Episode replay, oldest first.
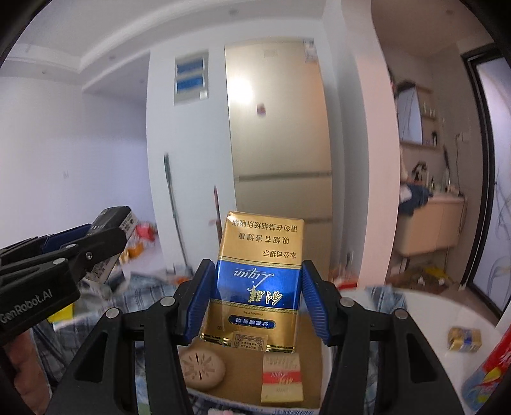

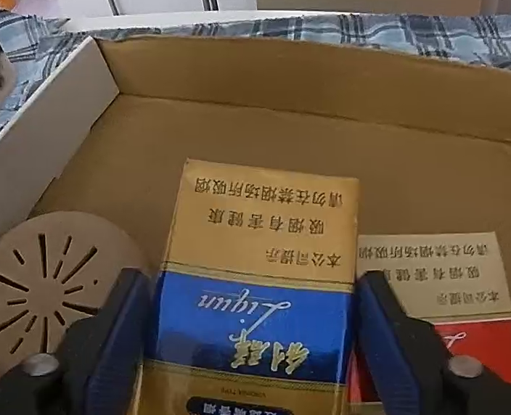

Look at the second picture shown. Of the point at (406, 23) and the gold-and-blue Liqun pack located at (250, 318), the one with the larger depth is the point at (406, 23).
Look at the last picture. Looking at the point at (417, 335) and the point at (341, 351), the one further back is the point at (341, 351).
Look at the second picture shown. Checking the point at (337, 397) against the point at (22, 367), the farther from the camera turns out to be the point at (337, 397).
